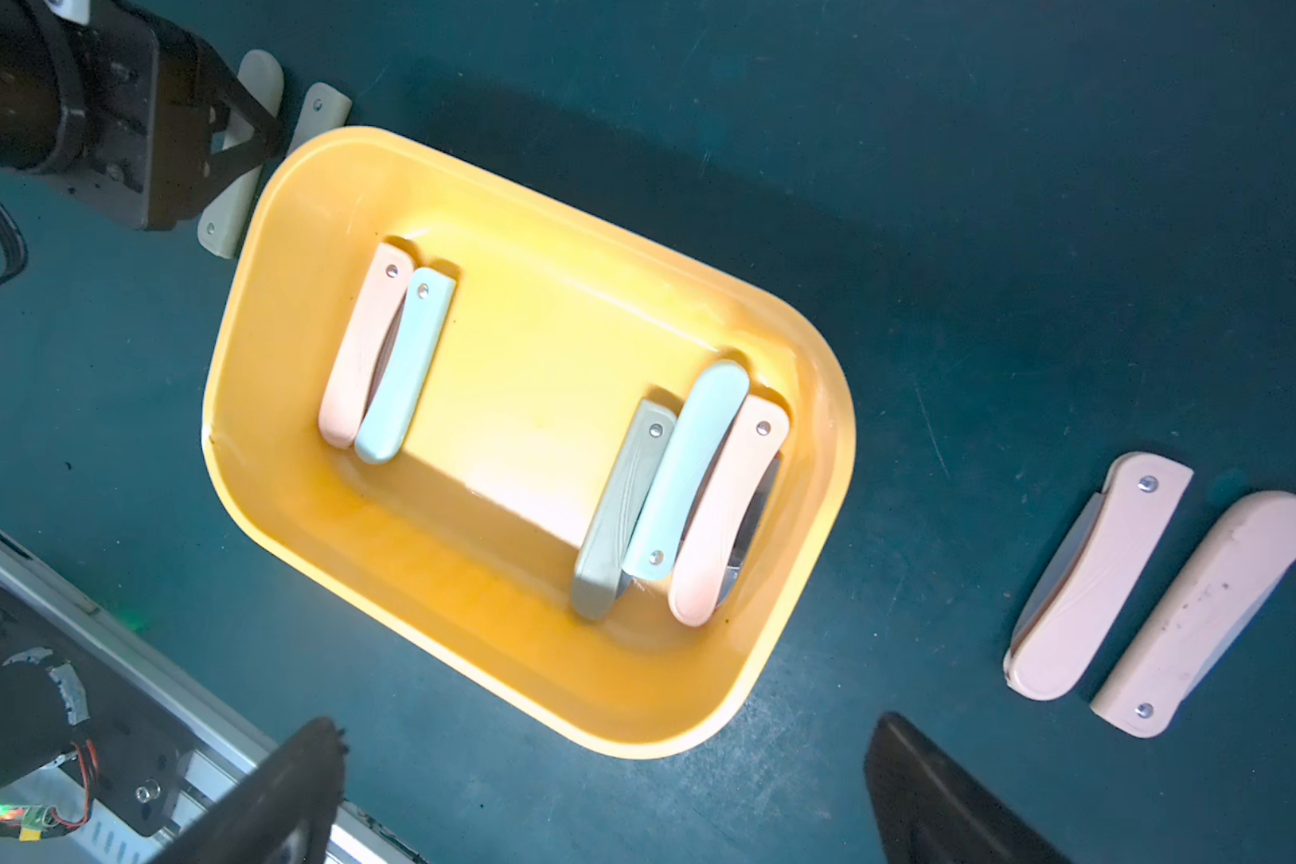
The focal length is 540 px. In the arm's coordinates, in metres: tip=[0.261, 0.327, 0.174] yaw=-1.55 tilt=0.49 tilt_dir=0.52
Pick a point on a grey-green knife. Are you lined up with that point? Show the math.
Grey-green knife: at (620, 514)
Spot straight below the gripper: (670, 557)
Offset right in the image ≈ -0.024 m
Offset up in the image ≈ 0.017 m
Image right, in the arm's axes = (cos(yaw), sin(yaw)) = (cos(-1.55), sin(-1.55)) = (0.021, -1.000)
Image up, in the arm's axes = (-sin(yaw), cos(yaw)) = (1.000, 0.021)
Move = offset right · image right + offset up · image up = -0.024 · (0.021, -1.000) + 0.017 · (1.000, 0.021) = (0.016, 0.024) m
Target = tip + move = (0.261, 0.327) + (0.016, 0.024) = (0.277, 0.351) m
Distance to move = √(0.016² + 0.024²) = 0.029 m
Lined up (within 0.02 m)? 0.029 ≥ 0.02, so no
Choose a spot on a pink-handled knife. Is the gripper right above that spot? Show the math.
Pink-handled knife: at (361, 357)
Spot straight below the gripper: (670, 557)
Offset right in the image ≈ -0.155 m
Offset up in the image ≈ 0.087 m
Image right, in the arm's axes = (cos(yaw), sin(yaw)) = (cos(-1.55), sin(-1.55)) = (0.021, -1.000)
Image up, in the arm's axes = (-sin(yaw), cos(yaw)) = (1.000, 0.021)
Move = offset right · image right + offset up · image up = -0.155 · (0.021, -1.000) + 0.087 · (1.000, 0.021) = (0.084, 0.157) m
Target = tip + move = (0.261, 0.327) + (0.084, 0.157) = (0.345, 0.484) m
Distance to move = √(0.084² + 0.157²) = 0.178 m
Lined up (within 0.02 m)? 0.178 ≥ 0.02, so no
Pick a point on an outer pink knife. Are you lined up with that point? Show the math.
Outer pink knife: at (1094, 584)
Spot straight below the gripper: (670, 557)
Offset right in the image ≈ 0.162 m
Offset up in the image ≈ -0.001 m
Image right, in the arm's axes = (cos(yaw), sin(yaw)) = (cos(-1.55), sin(-1.55)) = (0.021, -1.000)
Image up, in the arm's axes = (-sin(yaw), cos(yaw)) = (1.000, 0.021)
Move = offset right · image right + offset up · image up = 0.162 · (0.021, -1.000) + (-0.001) · (1.000, 0.021) = (0.002, -0.162) m
Target = tip + move = (0.261, 0.327) + (0.002, -0.162) = (0.263, 0.165) m
Distance to move = √(0.002² + (-0.162)²) = 0.162 m
Lined up (within 0.02 m)? 0.162 ≥ 0.02, so no
